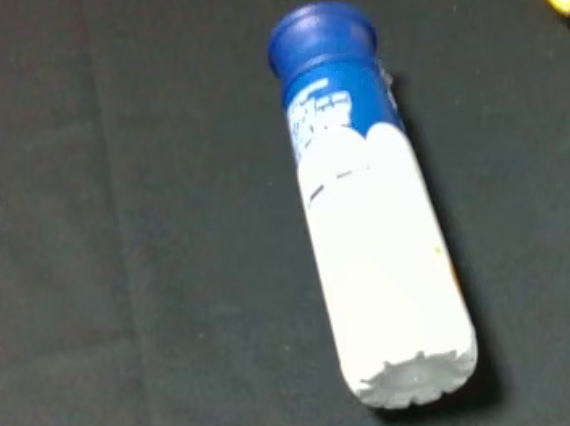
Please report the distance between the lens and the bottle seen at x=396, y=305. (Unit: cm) The camera is 35.3 cm from the bottle seen at x=396, y=305.
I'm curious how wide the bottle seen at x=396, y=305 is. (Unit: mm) About 49 mm, judging by the image.
